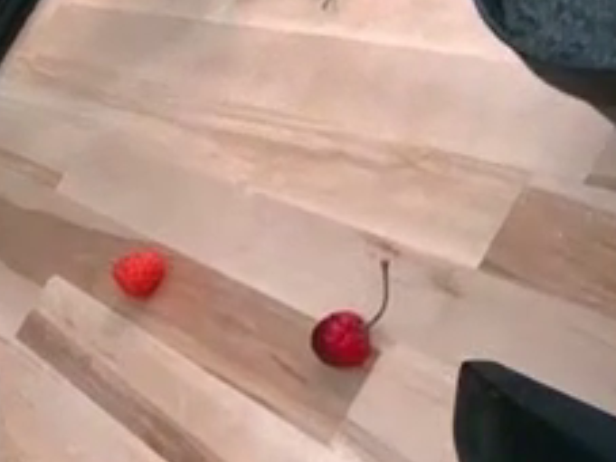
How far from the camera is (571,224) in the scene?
13.26 inches

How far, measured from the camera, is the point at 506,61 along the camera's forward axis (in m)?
0.389

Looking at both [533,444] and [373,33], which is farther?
[373,33]

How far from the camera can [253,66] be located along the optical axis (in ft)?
1.576

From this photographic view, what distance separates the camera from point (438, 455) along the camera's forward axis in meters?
0.320

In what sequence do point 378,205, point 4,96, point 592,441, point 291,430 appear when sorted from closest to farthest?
point 592,441 → point 291,430 → point 378,205 → point 4,96

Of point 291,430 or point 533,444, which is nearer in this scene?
point 533,444

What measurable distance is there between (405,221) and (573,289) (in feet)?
0.253

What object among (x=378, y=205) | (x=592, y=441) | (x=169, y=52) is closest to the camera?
(x=592, y=441)

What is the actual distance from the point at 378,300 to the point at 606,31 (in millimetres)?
143

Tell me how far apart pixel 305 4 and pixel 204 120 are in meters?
0.082

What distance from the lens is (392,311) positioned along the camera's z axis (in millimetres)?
359

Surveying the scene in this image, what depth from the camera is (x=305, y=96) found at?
1.465ft

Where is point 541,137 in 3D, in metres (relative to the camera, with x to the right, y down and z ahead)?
(0.087, -0.036, 0.360)

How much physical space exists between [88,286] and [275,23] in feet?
0.579

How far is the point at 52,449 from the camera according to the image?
1.405 ft

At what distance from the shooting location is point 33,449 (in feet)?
1.430

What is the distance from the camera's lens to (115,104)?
0.540 m

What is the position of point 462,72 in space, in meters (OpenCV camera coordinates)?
(0.064, -0.068, 0.398)

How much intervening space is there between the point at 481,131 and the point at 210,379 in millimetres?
156

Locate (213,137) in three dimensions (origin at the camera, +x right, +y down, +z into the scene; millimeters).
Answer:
(-52, -50, 471)

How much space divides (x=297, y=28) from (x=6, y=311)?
23.4cm

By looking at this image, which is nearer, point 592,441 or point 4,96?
point 592,441
